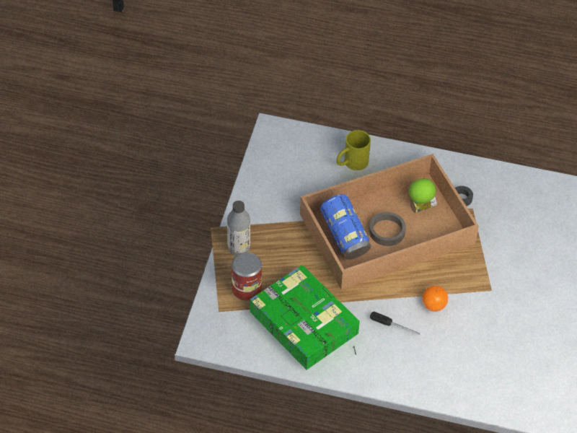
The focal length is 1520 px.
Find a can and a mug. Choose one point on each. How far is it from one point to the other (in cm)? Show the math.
Can: pixel (246, 276), depth ≈ 371.1 cm
Mug: pixel (355, 151), depth ≈ 400.2 cm
Difference in the image plane ≈ 42.3 cm
Depth difference = 400.2 - 371.1 = 29.1 cm
Distance = √(difference in the image plane² + depth difference²) = √(42.3² + 29.1²) = 51.3 cm
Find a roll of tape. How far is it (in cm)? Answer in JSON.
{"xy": [385, 239], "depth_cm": 388.8}
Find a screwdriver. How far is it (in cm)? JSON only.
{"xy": [387, 321], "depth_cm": 374.5}
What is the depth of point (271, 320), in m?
3.69
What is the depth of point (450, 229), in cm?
394.2
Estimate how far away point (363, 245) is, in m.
3.80
